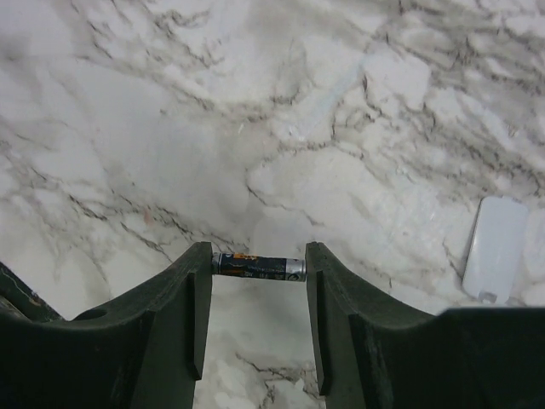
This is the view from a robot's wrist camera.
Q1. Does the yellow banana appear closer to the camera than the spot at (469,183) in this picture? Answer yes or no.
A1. no yellow banana visible

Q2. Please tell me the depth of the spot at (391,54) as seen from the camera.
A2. 20.3 cm

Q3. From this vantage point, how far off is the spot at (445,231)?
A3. 20.1 cm

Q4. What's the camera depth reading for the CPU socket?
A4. can't see any CPU socket

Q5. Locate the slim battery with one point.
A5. (258,267)

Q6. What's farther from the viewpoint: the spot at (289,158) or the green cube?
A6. not visible

